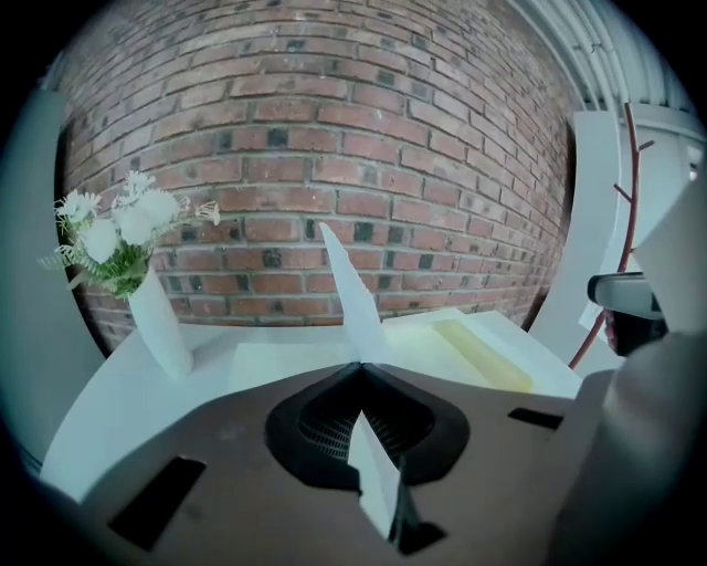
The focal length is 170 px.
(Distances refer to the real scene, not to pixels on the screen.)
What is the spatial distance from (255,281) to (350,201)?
26.2cm

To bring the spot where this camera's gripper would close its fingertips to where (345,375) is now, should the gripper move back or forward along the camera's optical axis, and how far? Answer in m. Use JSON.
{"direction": "back", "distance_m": 0.024}

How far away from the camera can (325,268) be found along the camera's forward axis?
0.359 m

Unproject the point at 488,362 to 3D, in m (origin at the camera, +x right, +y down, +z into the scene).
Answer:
(0.280, 0.170, 0.279)

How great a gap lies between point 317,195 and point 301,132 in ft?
0.413

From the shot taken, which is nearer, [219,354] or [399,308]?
[219,354]

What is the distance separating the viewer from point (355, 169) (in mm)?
290

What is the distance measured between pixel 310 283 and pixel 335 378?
302 millimetres

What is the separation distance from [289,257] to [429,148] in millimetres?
391

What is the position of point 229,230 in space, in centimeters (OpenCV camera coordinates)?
(-25.2, -10.2, 27.7)

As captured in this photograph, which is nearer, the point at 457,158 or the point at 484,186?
the point at 457,158

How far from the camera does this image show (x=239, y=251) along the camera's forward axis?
298 millimetres

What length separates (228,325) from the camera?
35.3cm

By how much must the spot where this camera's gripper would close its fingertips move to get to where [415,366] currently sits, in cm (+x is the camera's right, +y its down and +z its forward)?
(10.9, 11.4, 19.0)

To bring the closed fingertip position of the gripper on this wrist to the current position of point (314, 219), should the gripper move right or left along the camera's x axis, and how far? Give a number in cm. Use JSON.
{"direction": "left", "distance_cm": 9.1}

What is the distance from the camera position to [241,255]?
303mm

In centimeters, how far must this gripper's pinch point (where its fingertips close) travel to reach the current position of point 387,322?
25.2

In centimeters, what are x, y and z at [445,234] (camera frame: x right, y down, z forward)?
(23.3, -12.3, 39.8)

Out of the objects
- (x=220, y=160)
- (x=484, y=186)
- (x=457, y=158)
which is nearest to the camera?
(x=220, y=160)

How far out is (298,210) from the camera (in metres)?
0.298

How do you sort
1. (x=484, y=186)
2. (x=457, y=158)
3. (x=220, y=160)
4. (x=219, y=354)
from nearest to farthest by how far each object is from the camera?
1. (x=220, y=160)
2. (x=219, y=354)
3. (x=457, y=158)
4. (x=484, y=186)

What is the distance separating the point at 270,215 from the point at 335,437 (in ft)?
1.118

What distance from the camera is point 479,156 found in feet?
1.065

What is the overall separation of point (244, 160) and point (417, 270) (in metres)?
0.451

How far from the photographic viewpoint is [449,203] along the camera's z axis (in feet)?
1.196

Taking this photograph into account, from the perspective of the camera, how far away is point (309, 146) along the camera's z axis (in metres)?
0.253

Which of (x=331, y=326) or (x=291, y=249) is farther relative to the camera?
(x=331, y=326)
